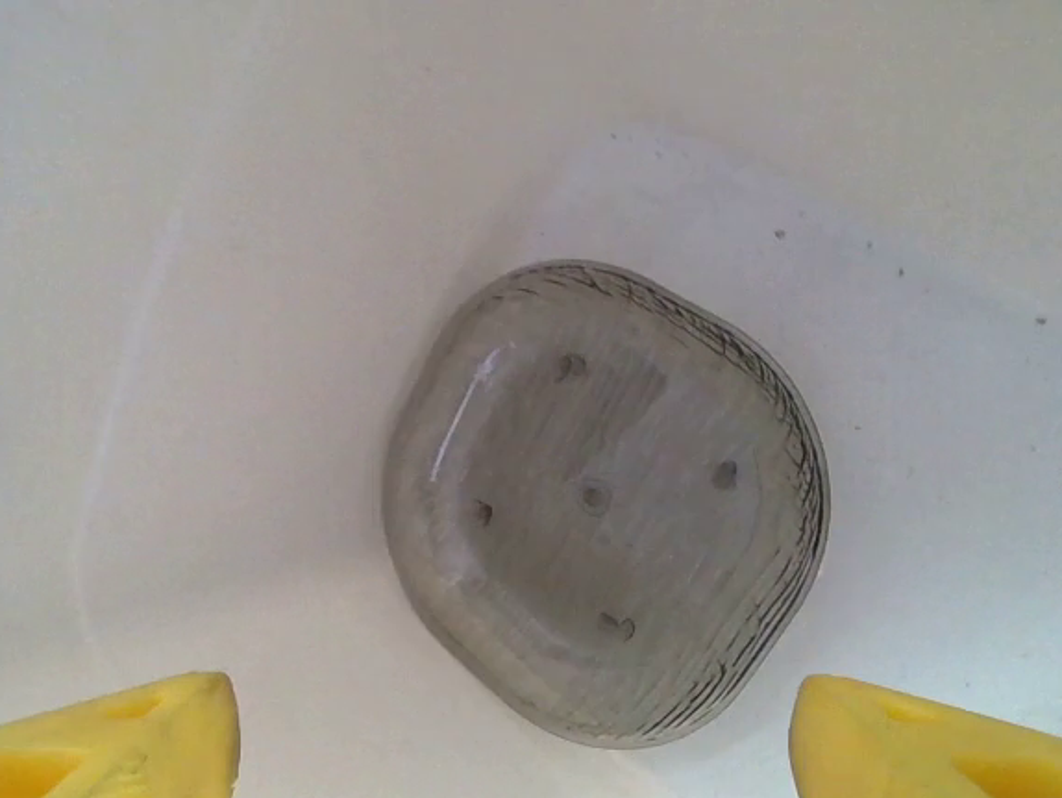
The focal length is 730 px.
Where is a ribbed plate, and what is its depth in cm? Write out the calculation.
Position in the image: (607, 471)
Edges: (418, 380), (784, 625)
Size in pixels = √((784 − 418)² + (625 − 380)²) = 440 px
Actual size ≈ 14.6 cm
Distance = focal length × actual size ÷ size in pixels = 730 × 14.6 ÷ 440 = 24.2 cm
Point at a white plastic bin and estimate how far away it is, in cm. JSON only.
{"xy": [204, 221], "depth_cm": 16.9}
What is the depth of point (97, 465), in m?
0.183
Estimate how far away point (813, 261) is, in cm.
21.8
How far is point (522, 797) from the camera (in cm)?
21.8
